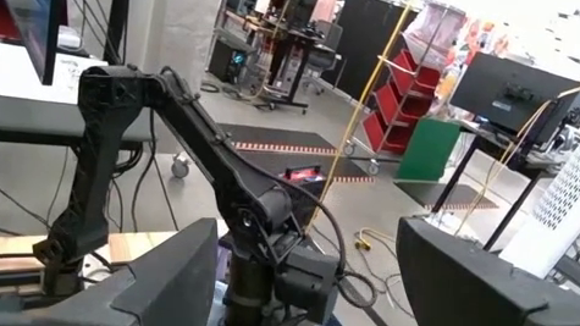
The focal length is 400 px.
Input: Which one is farther, camera-wise: pixel x=266, y=199 or pixel x=451, y=57?
Output: pixel x=451, y=57
Input: Which one is farther, camera-wise: pixel x=266, y=98 or pixel x=376, y=282?
Output: pixel x=266, y=98
Input: Which one is farther, camera-wise: pixel x=453, y=26 or pixel x=197, y=145?
Output: pixel x=453, y=26
Input: Say how far pixel x=299, y=314 is from pixel x=197, y=145. (Unit: feet) Digits only.
Output: 0.8
Input: Where along the depth axis is pixel x=299, y=314, counting from the camera (feet)? Digits only.
Output: 1.6
